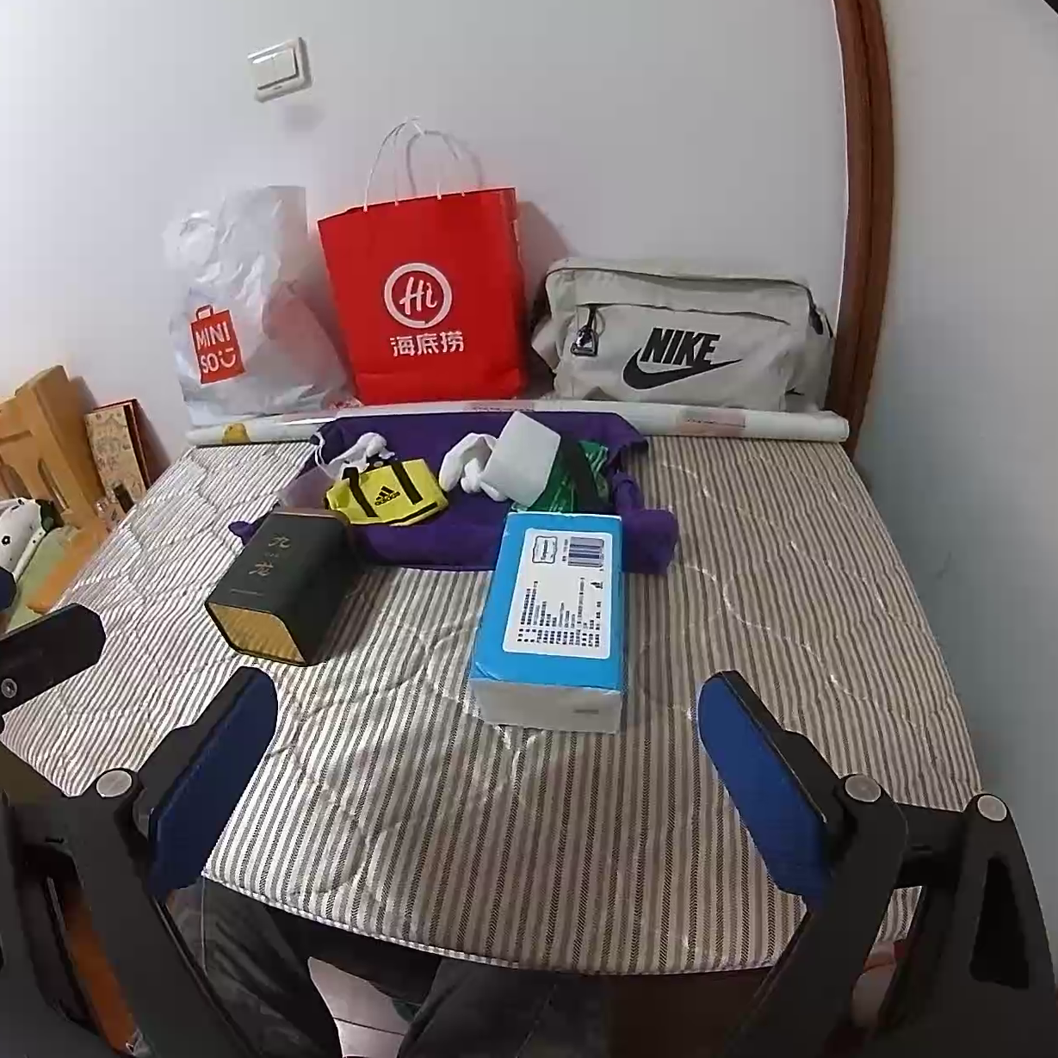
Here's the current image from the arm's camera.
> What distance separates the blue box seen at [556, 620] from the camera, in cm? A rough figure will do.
~32 cm
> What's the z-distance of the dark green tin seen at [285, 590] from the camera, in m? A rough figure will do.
~0.37 m
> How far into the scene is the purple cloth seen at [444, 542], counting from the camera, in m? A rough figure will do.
~0.44 m
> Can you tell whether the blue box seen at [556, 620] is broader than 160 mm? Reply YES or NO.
NO
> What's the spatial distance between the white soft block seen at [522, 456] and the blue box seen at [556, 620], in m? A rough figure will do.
~0.18 m
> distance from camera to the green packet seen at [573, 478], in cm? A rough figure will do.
~47 cm
